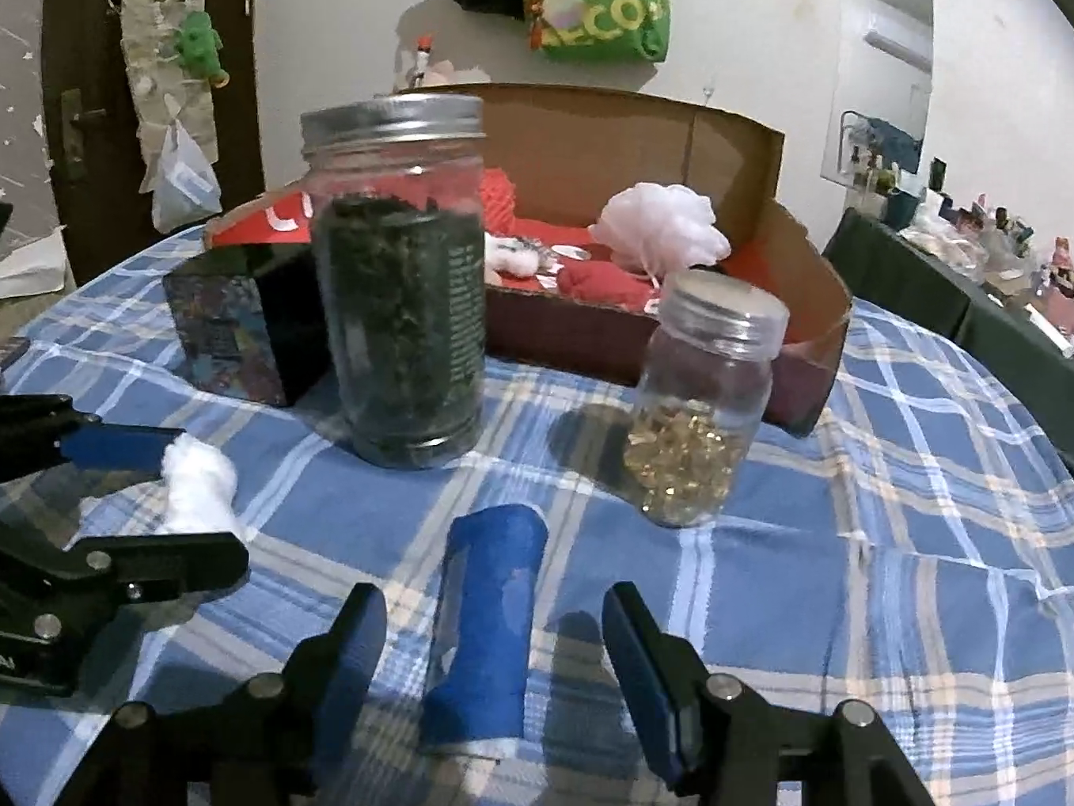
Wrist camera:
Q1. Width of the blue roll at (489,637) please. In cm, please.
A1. 2.6 cm

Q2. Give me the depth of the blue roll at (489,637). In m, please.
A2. 0.114 m

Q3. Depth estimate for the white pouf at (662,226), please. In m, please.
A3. 0.279 m

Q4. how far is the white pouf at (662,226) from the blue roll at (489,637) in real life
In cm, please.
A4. 28.5 cm

